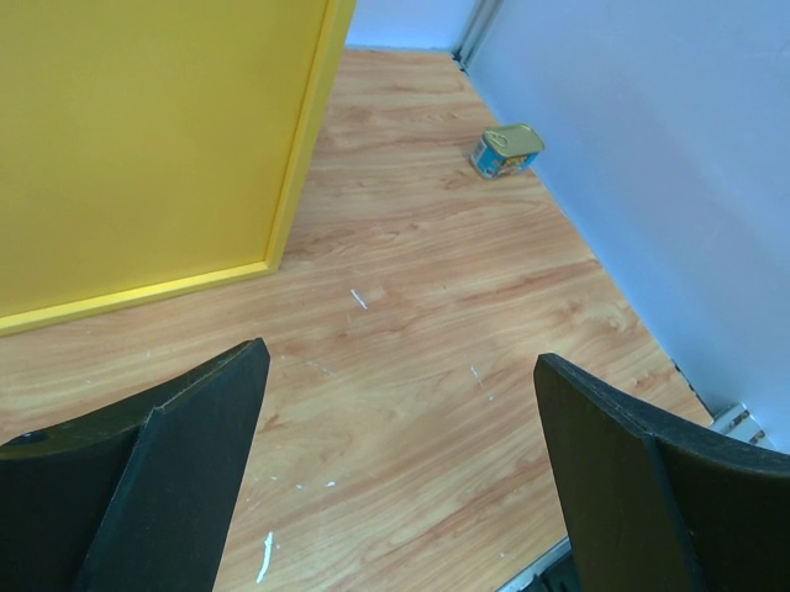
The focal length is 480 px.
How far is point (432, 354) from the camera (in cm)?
50.2
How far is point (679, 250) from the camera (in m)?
0.661
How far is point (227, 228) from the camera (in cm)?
40.0
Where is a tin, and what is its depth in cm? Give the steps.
Pixel: (506, 151)
Opposite edges: (471, 158), (540, 141)
Apparent size = √((540 - 471)² + (158 - 141)²) = 71 px
Actual size ≈ 10.7 cm
Distance from the camera = focal length × actual size / apparent size = 480 × 10.7 / 71 = 72.3 cm
